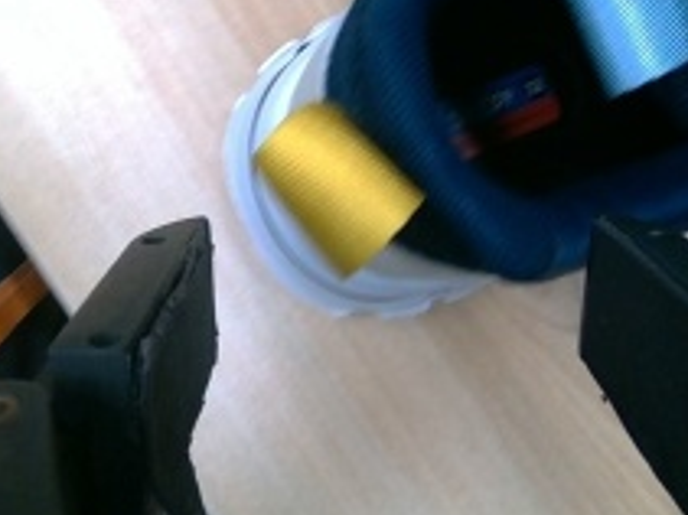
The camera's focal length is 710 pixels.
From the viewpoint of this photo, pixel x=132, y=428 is 7.0 centimetres away.
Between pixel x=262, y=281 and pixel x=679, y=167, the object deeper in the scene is pixel x=262, y=281.
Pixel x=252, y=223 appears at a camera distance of 20.1 centimetres.
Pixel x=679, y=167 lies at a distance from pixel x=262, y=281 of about 11.5 centimetres.
